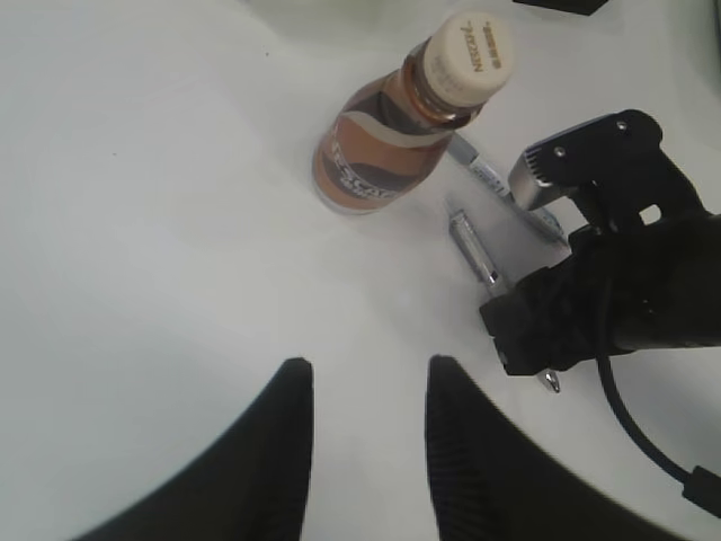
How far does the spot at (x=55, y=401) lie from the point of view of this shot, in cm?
The depth is 28.7cm.
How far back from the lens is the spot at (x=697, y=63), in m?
0.475m from the camera.
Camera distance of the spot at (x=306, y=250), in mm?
Around 342mm.
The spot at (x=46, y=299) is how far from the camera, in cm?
The spot at (x=46, y=299) sits about 29.3cm away.
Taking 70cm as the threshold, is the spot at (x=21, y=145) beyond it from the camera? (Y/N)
N
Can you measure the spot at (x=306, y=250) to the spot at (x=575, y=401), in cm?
It comes to 21.4cm.
